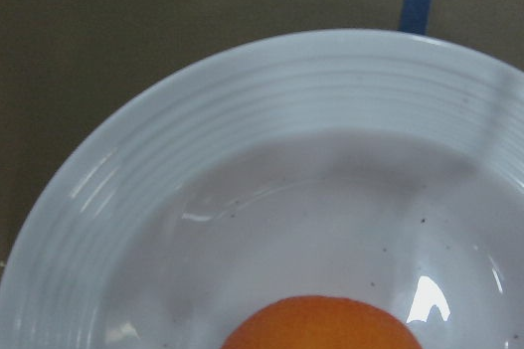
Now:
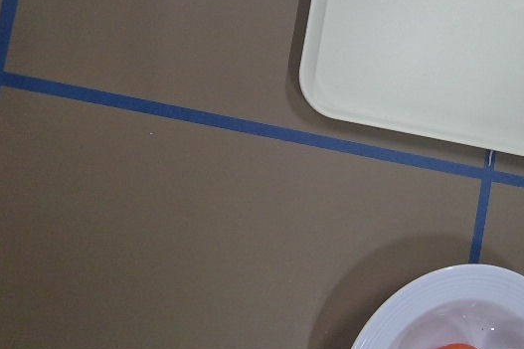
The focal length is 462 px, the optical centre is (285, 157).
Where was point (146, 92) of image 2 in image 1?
out of view
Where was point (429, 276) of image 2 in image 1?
[220, 61]
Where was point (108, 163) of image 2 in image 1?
out of view
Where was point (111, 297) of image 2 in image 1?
out of view
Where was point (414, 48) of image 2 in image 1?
out of view
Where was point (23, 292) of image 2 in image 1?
out of view
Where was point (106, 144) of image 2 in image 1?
out of view
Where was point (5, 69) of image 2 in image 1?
out of view
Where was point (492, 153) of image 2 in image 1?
out of view
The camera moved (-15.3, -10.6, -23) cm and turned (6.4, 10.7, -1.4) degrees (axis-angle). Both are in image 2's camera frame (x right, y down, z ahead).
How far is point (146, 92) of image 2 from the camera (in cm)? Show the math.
Match in image 1: out of view, so can't triangulate
Depth by eye ≈ 34.9 cm
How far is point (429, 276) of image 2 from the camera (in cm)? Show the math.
Match in image 1: (220, 61)
Lens distortion: small
Without the rotation = (220, 61) rotated by (-6.4, -10.7, 1.4) degrees = (132, 108)
Parallax in x = 132 − 429 = -297 px
Pixels from centre = 132 − 285 = -153 px
Depth = (focal length × move right − pixels from centre × move ahead) ÷ parallax = (462 × (-15.3) − (-153) × (-23)) ÷ (-297) = (-7068.6 − 3519) ÷ (-297) = -10587.6 ÷ (-297) = 35.6 cm
